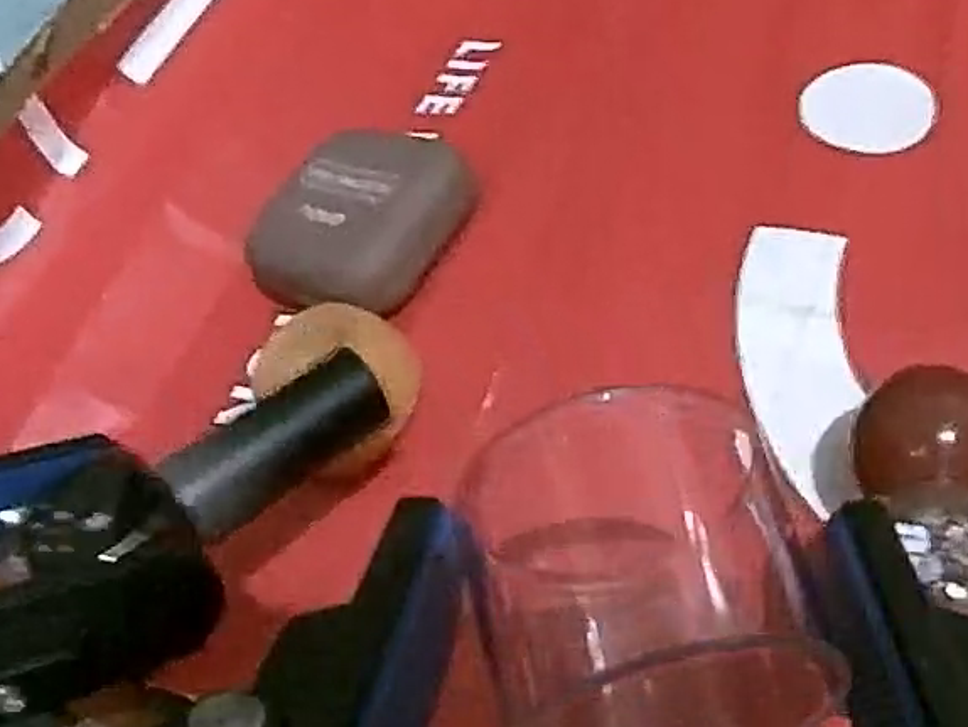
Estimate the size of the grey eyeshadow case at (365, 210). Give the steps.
Real size ≈ 5.1 cm
Edges: (294, 307), (421, 136)
Size in the image = sqrt((421 - 294)^2 + (307 - 136)^2) = 213 px
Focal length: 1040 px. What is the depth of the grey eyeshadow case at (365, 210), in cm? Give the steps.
Distance = focal length * real size / size in the image = 1040 * 5.1 / 213 = 24.9 cm
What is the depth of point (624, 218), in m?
0.234
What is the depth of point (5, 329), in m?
0.234
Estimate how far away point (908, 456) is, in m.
0.153
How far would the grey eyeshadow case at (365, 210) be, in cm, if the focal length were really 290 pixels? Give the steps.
Distance = focal length * real size / size in the image = 290 * 5.1 / 213 = 6.9 cm
